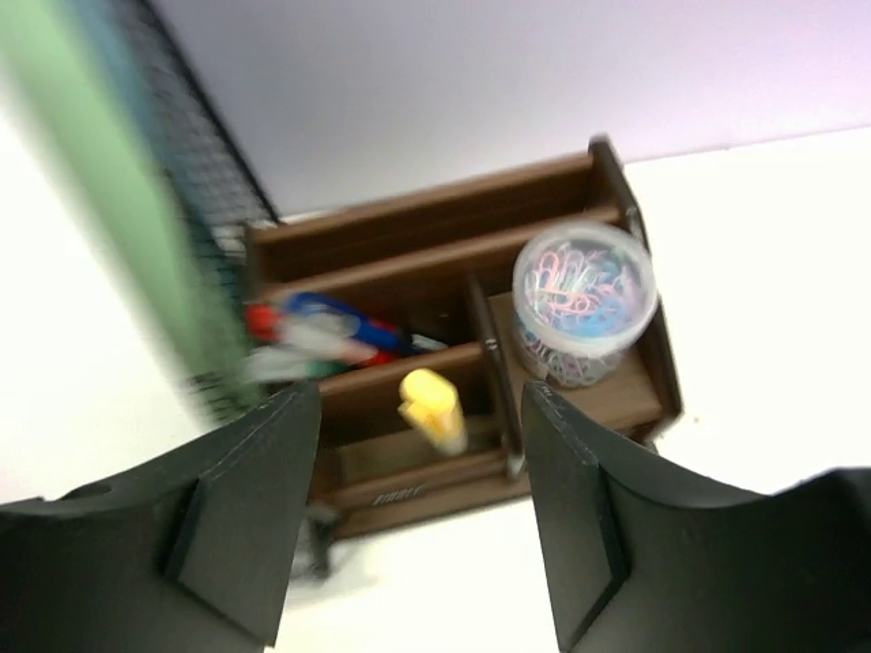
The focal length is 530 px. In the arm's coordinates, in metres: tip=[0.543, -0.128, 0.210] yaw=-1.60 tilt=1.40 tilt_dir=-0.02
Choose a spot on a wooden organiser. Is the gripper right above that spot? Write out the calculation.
Wooden organiser: pixel (400, 257)
Spot straight below the gripper: (457, 519)
Error right in the picture ≈ -0.017 m
Error up in the picture ≈ 0.095 m
Picture right, in the arm's axes = (cos(yaw), sin(yaw)) = (cos(-1.60), sin(-1.60)) = (-0.029, -1.000)
Picture up, in the arm's axes = (-sin(yaw), cos(yaw)) = (1.000, -0.029)
Move = error right × picture right + error up × picture up = -0.017 × (-0.029, -1.000) + 0.095 × (1.000, -0.029) = (0.095, 0.014) m
Goal = tip + move = (0.543, -0.128) + (0.095, 0.014) = (0.638, -0.114) m
Length of the move = √(0.095² + 0.014²) = 0.096 m
Lined up (within 0.02 m)? 0.096 ≥ 0.02, so no
